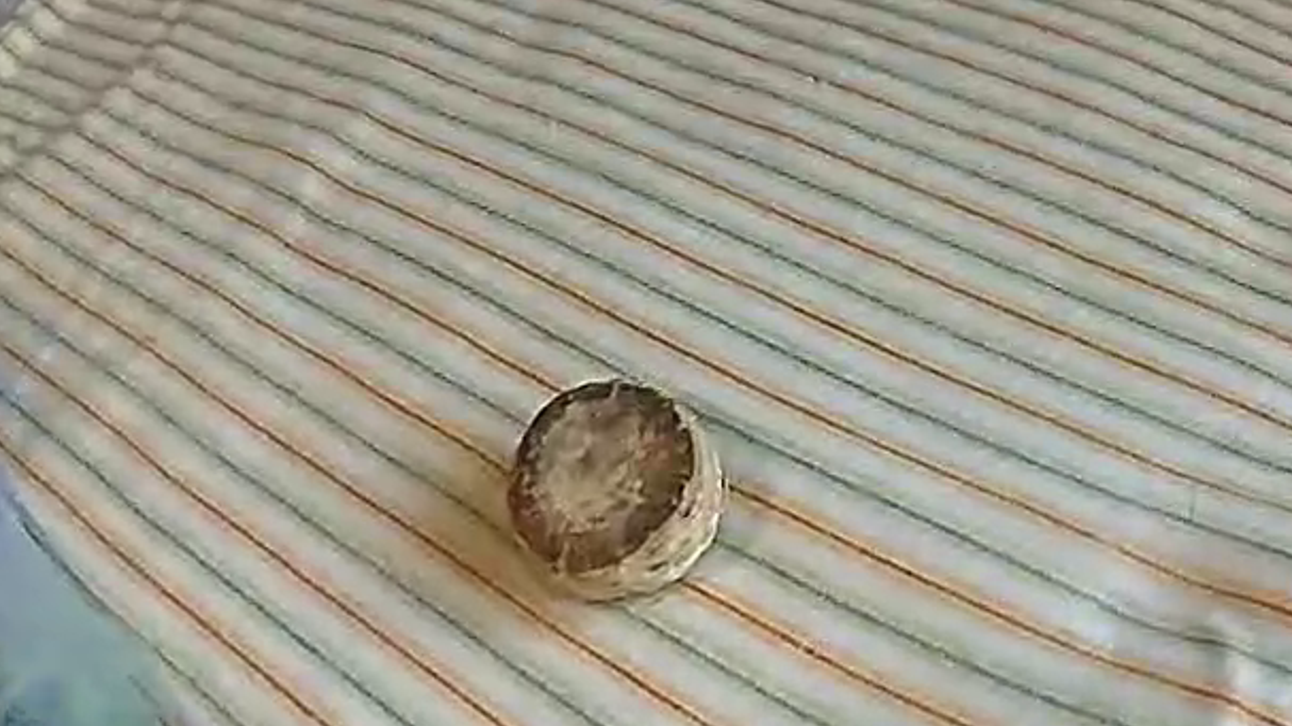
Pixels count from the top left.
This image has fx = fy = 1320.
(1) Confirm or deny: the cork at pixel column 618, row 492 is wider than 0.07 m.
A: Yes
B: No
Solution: B
